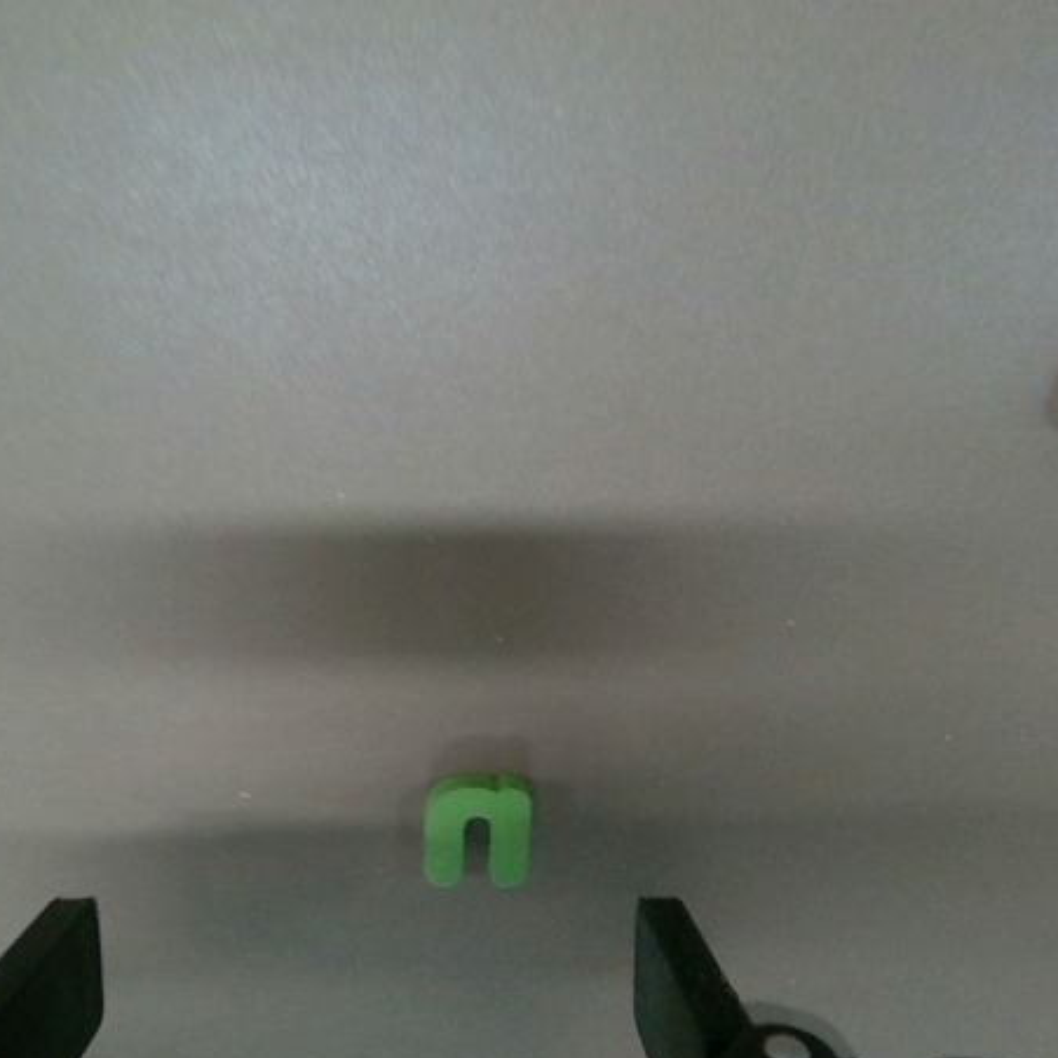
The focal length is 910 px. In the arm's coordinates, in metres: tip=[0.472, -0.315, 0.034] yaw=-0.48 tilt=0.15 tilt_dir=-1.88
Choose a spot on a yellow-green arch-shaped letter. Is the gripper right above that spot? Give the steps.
Yellow-green arch-shaped letter: pixel (463, 798)
Going straight down, the gripper lands at: (376, 806)
Gap right in the picture ≈ 0.019 m
Gap up in the picture ≈ 0.004 m
Picture right, in the arm's axes = (cos(yaw), sin(yaw)) = (cos(-0.48), sin(-0.48)) = (0.887, -0.462)
Picture up, in the arm's axes = (-sin(yaw), cos(yaw)) = (0.462, 0.887)
Move = gap right * picture right + gap up * picture up = 0.019 * (0.887, -0.462) + 0.004 * (0.462, 0.887) = (0.019, -0.005) m
Target = tip + move = (0.472, -0.315) + (0.019, -0.005) = (0.491, -0.320) m
Length of the move = sqrt(0.019^2 + (-0.005)^2) = 0.01965 m
Lined up (within 0.02 m)? 0.01965 < 0.02, so yes
